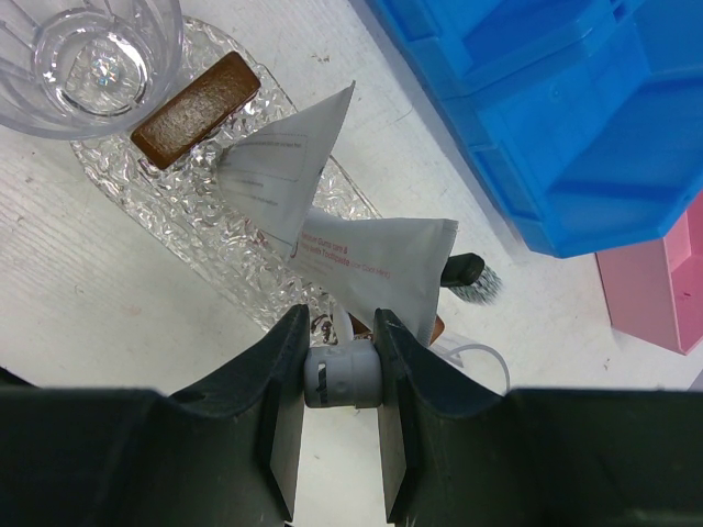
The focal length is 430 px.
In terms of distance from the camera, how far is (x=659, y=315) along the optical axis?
1.336ft

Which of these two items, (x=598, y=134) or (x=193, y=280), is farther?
(x=598, y=134)

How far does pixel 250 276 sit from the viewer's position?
28.9 cm

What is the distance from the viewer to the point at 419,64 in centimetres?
28.2

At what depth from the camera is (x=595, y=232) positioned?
31.6cm

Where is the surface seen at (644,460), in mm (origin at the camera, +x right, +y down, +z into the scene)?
(21, 14, 30)

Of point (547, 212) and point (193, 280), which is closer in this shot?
point (193, 280)

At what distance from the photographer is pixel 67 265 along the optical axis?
245 mm

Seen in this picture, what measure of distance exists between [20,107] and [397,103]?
224mm

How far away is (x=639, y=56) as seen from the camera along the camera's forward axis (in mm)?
397

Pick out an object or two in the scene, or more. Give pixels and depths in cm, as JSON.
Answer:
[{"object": "white toothbrush", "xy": [343, 381], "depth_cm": 11.5}, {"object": "tray", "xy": [143, 209], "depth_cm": 25.3}]

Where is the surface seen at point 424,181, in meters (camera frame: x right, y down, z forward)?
(0.058, -0.062, 0.332)

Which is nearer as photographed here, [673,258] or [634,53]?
[634,53]

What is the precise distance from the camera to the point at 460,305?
37.5cm

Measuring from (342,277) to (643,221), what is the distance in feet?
0.793

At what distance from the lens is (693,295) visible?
45.6cm

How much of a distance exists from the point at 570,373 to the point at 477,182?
25.3cm

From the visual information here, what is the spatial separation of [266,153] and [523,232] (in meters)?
0.261
